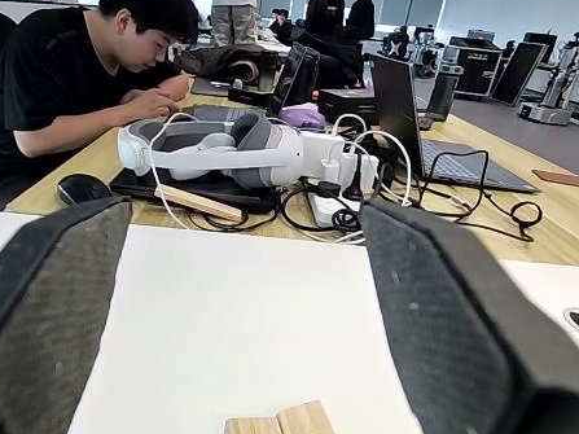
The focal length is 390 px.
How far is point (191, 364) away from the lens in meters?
0.335

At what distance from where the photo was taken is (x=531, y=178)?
98.8 cm

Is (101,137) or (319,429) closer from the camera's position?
(319,429)

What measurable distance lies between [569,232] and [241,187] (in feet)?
1.829

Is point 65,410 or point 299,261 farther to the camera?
point 299,261

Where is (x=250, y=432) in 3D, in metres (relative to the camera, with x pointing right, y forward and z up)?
(-0.027, 0.267, -0.142)

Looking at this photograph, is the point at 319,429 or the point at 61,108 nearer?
the point at 319,429

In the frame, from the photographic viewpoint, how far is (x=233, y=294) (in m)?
0.425

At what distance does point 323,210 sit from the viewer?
0.601 m

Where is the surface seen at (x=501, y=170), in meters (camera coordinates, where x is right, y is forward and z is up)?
(0.499, 0.992, 0.113)

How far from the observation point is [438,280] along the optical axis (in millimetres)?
67

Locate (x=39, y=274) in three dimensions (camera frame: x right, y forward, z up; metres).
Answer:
(-0.040, 0.060, -0.009)

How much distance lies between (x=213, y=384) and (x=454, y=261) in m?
0.299

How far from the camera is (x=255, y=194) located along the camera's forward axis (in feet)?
2.008

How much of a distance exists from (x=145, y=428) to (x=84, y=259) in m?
0.258

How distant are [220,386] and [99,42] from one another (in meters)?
0.911

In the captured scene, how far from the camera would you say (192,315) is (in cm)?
38.6

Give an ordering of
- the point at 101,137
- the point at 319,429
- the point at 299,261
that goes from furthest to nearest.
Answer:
the point at 101,137 > the point at 299,261 > the point at 319,429

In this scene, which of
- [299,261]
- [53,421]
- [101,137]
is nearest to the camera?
[53,421]

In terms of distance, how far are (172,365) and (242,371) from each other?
59 mm

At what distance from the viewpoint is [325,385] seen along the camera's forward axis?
1.116 ft

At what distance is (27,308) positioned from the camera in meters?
0.057

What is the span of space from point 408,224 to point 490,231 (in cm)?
67.4
